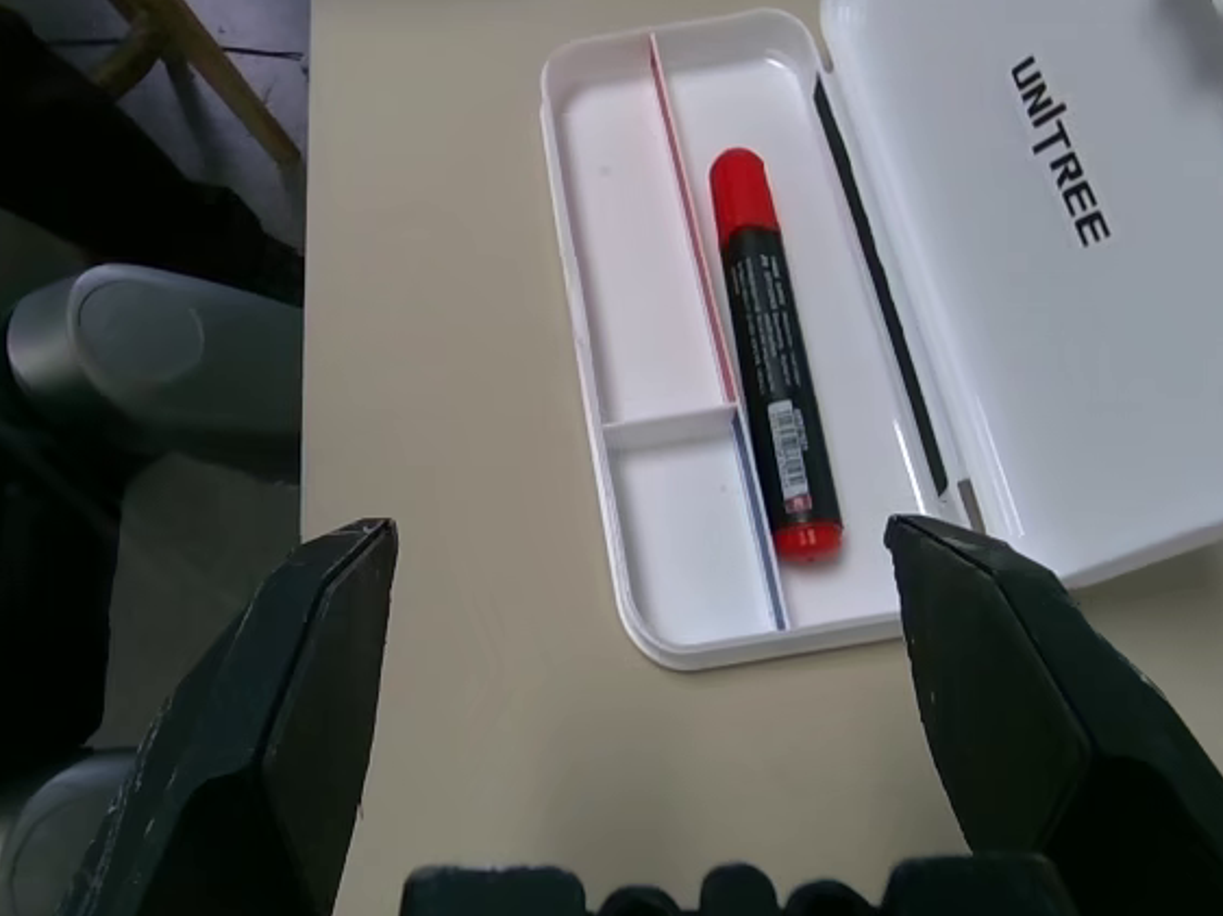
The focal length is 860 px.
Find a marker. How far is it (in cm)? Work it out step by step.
Position in the image: (780, 401)
Opposite edges: (738, 362), (804, 348)
Span in the image = sqrt((804 - 738)^2 + (362 - 348)^2) = 67 px
Actual span ≈ 1.8 cm
Distance = focal length * actual span / span in the image = 860 * 1.8 / 67 = 23.1 cm
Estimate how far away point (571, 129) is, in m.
0.273
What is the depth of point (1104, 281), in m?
0.185
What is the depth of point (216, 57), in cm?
99.1
